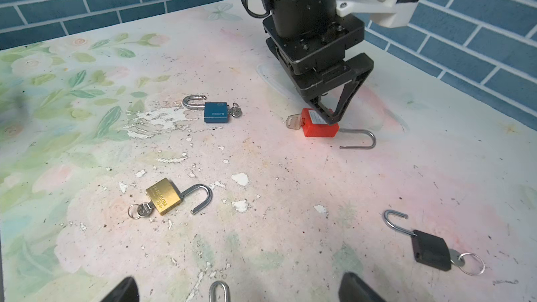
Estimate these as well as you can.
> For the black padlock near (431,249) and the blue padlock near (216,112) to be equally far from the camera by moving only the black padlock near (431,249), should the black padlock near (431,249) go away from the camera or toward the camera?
away from the camera
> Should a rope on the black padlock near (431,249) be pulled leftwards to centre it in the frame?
yes
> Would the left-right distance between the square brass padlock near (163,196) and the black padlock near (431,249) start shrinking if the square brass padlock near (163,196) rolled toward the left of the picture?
no
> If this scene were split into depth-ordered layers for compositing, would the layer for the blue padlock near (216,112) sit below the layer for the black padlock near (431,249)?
yes
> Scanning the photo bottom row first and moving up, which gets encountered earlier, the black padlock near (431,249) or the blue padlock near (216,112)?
the black padlock
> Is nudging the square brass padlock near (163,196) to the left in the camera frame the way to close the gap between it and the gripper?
no
